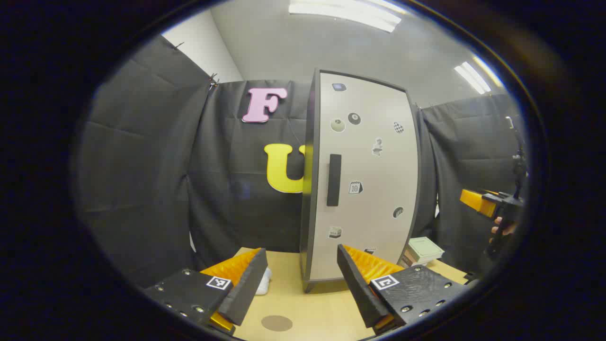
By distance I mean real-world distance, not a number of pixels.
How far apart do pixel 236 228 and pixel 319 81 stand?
0.96 m

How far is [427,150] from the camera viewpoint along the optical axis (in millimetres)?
981

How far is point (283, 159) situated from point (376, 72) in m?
2.40

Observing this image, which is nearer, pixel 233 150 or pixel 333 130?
pixel 333 130

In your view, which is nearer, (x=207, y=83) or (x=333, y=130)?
(x=333, y=130)

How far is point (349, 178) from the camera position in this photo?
0.41 m

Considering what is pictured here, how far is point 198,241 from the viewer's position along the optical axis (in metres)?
0.74

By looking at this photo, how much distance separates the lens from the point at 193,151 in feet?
2.60

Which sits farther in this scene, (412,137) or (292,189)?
(292,189)

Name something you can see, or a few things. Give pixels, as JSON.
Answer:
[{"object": "bench", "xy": [312, 308]}]

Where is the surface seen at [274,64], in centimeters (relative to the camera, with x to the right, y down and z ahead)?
(-46.0, -209.9, 189.3)

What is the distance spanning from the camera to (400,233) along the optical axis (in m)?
0.41

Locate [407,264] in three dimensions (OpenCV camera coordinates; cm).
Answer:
(56.9, 55.6, 51.6)

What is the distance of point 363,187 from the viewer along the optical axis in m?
0.41

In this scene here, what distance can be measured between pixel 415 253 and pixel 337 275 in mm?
471

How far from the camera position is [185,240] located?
0.63m

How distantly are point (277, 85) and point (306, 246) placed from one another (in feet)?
3.83

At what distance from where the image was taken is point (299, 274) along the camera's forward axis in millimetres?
587
